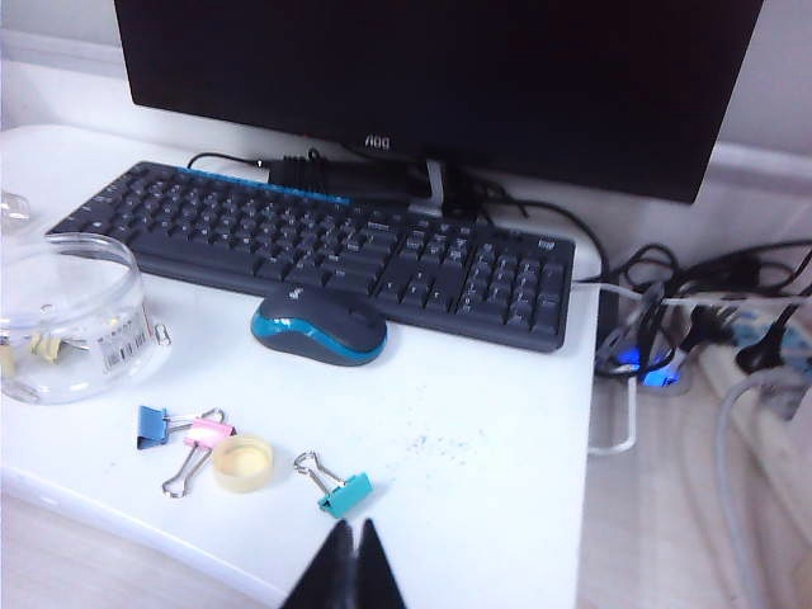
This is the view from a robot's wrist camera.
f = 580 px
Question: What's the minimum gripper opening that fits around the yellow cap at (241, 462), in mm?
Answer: 33 mm.

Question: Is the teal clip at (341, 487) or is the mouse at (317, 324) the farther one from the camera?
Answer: The mouse.

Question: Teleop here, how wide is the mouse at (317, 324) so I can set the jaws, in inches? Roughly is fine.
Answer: 2 in.

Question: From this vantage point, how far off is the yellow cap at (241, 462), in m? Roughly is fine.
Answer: 0.32 m.

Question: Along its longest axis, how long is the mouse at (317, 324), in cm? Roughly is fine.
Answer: 9 cm.

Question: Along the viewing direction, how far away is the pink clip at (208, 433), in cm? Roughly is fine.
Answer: 34 cm.

